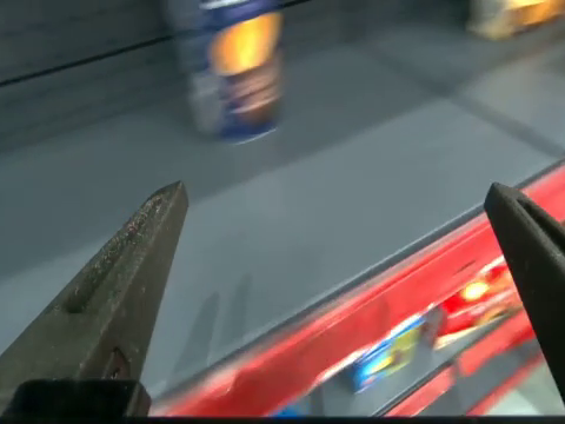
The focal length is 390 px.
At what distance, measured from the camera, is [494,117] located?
1.176 ft

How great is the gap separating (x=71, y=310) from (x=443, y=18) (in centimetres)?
58.9

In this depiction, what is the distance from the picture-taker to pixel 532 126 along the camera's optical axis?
34.4 cm

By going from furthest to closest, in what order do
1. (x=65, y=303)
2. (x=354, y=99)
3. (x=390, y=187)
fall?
(x=354, y=99) > (x=390, y=187) > (x=65, y=303)

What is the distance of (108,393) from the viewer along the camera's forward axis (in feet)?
0.212

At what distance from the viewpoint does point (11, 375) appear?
67 mm

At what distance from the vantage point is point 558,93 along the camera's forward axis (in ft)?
1.225

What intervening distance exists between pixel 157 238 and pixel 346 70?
38.1 cm

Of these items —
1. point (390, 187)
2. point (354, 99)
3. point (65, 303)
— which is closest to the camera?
point (65, 303)

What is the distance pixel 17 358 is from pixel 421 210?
10.48 inches

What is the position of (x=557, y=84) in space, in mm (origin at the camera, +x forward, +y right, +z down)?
(385, 288, -134)

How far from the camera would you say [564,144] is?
1.063 feet

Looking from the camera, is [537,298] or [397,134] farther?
[397,134]

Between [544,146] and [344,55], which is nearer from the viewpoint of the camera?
[544,146]

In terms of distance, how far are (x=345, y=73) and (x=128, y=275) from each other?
1.273 feet

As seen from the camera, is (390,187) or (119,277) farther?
(390,187)

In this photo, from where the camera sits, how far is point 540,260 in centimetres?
9.0

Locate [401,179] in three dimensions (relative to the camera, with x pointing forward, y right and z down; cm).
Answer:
(30.9, 9.7, -2.6)

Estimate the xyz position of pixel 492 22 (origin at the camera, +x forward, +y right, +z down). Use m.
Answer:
(0.454, 0.256, -0.230)

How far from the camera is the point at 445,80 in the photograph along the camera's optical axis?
0.404 meters

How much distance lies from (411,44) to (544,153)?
0.726 ft

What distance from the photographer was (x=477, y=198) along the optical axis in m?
0.291

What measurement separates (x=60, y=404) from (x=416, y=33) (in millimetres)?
533
